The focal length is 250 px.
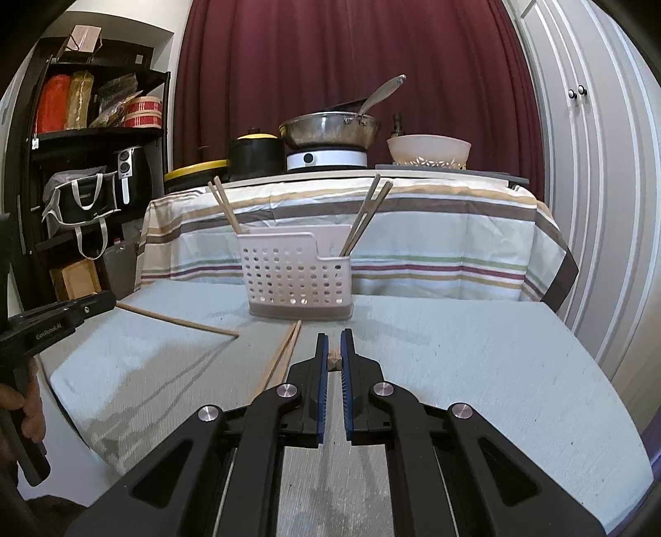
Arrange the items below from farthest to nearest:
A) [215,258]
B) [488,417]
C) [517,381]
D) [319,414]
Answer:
[215,258] → [517,381] → [488,417] → [319,414]

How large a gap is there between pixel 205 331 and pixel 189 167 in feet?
2.250

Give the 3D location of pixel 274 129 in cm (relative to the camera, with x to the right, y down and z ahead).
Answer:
(-28.1, -72.2, 105.0)

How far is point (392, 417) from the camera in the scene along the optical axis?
6.4 centimetres

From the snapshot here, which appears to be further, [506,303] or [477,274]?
[477,274]

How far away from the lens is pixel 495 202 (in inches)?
17.39

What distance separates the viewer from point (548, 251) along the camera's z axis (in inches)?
16.14

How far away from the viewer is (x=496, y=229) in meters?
0.453

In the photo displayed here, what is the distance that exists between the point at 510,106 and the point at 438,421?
1068 mm

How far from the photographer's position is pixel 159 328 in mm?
387

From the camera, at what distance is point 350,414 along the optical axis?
0.229 feet

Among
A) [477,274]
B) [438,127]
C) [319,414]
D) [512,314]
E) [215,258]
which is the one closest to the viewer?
[319,414]

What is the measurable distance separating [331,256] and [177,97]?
137.9cm

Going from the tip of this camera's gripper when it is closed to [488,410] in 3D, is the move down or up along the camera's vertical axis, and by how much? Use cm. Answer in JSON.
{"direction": "down", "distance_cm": 10.4}

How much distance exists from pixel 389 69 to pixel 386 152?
40.6cm

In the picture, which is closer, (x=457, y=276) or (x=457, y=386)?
(x=457, y=386)

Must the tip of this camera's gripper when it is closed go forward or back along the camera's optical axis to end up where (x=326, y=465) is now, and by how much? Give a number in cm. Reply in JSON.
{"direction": "forward", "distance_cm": 4.5}

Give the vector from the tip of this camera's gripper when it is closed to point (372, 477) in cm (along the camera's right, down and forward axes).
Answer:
(3.2, 12.8, 3.1)

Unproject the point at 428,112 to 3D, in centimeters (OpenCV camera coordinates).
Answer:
(40.3, -69.7, 84.3)

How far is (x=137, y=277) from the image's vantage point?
0.770 meters

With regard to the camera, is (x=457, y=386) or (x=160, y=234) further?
(x=160, y=234)

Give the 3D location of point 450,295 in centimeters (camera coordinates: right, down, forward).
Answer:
(27.3, 3.9, 54.0)

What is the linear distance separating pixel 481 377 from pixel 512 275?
31.7cm

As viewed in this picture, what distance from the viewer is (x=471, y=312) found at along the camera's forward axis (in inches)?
15.73

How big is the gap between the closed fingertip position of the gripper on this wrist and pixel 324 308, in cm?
28.4

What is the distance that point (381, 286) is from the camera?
1.909 feet

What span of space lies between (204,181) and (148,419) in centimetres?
84.3
